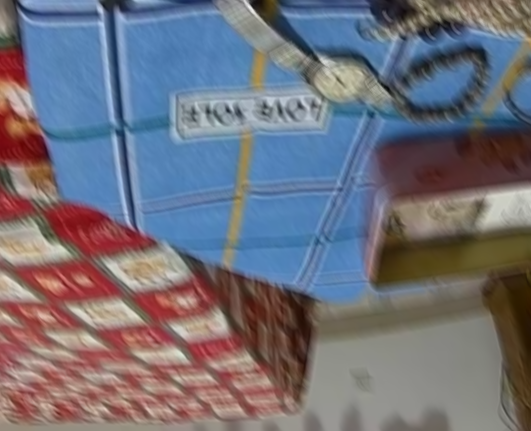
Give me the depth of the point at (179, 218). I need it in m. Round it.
That's 0.38 m.
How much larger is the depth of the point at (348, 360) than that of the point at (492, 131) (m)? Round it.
About 1.99 m.
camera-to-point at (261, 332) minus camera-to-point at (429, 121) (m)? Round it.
Just about 0.64 m.
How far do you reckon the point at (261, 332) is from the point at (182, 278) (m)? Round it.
Just about 0.44 m.
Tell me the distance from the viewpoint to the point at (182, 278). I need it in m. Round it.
0.55 m or so.
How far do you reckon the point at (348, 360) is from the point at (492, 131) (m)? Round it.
About 2.14 m apart.
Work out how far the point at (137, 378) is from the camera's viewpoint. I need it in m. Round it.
About 0.95 m from the camera.
